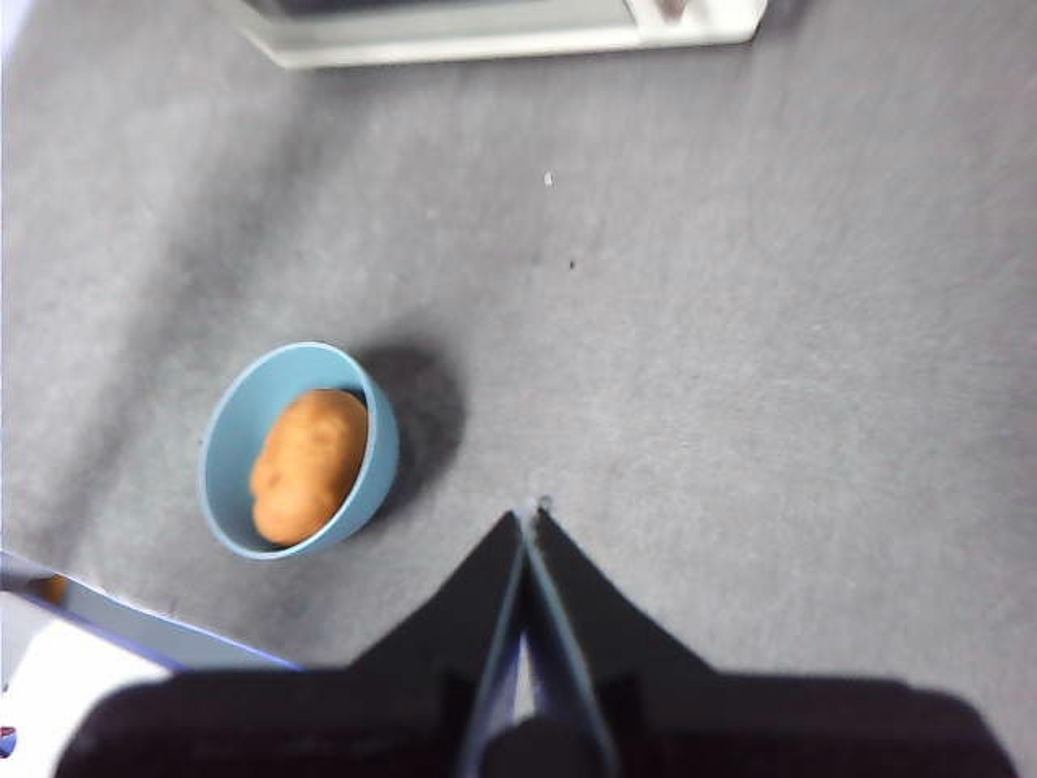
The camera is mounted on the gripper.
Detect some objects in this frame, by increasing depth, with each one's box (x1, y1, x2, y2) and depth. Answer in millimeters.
brown potato: [250, 389, 368, 545]; 387 mm
blue bowl: [198, 342, 399, 559]; 433 mm

